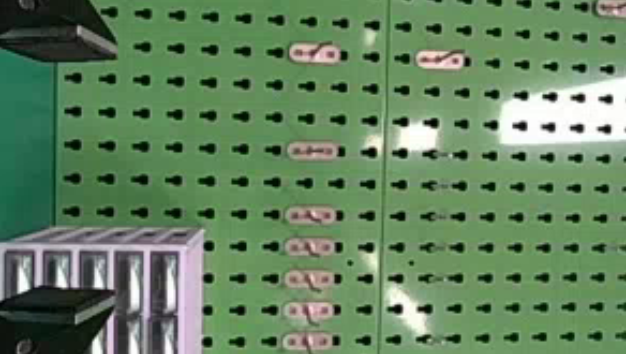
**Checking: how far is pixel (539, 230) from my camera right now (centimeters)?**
74.7 centimeters.

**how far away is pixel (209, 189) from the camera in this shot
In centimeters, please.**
69.5 centimeters.

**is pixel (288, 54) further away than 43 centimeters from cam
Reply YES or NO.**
YES.

